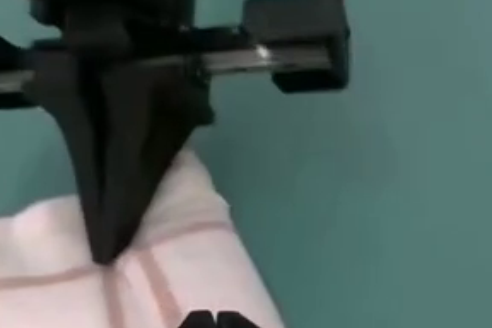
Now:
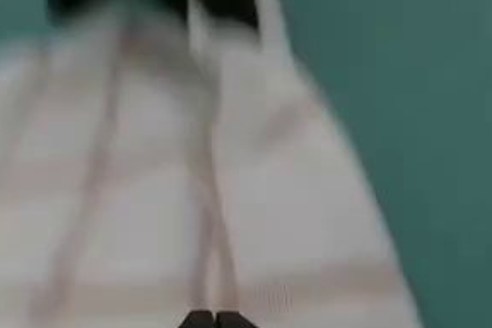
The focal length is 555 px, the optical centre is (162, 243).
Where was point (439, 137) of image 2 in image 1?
out of view
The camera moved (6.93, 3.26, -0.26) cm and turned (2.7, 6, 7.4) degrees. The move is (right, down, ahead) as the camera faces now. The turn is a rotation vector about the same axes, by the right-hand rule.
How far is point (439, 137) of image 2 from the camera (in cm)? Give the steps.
Match in image 1: out of view, so can't triangulate
Depth by eye ≈ 20.2 cm
